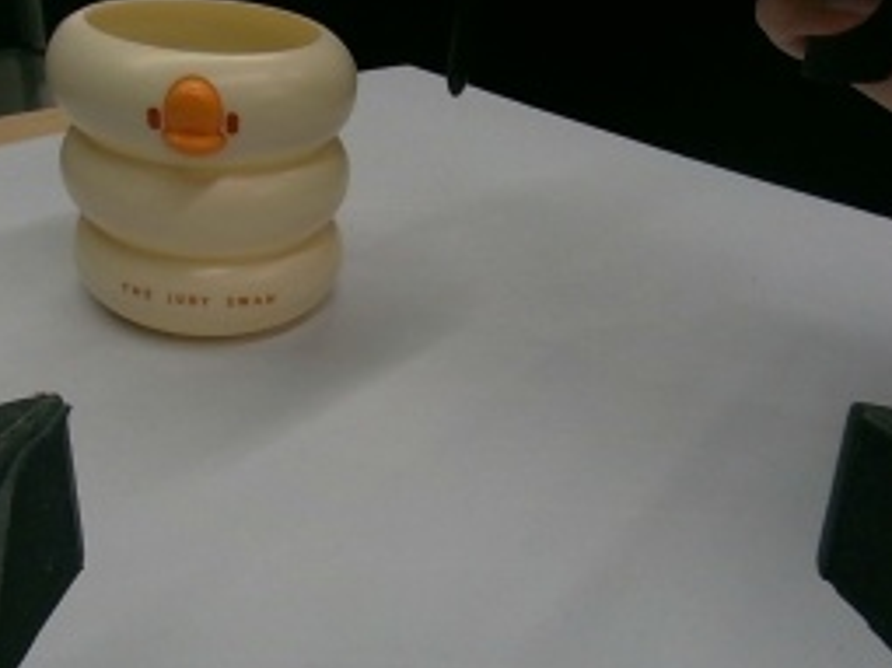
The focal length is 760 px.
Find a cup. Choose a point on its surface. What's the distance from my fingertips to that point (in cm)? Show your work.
Where the fingertips would meet: pixel (435, 439), depth ≈ 11.4 cm
Cup: pixel (204, 82), depth ≈ 22.2 cm
Forward = object depth − fingertip depth = 22.2 − 11.4 = 10.8 cm
Right of the fingertips ≈ -5.8 cm
Down from the fingertips ≈ -9.7 cm
Distance = √(forward² + right² + down²) = √(10.8² + (-5.8)² + (-9.7)²) = 15.6 cm
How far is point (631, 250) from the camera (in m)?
0.386
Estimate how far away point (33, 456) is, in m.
0.079
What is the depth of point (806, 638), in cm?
20.3
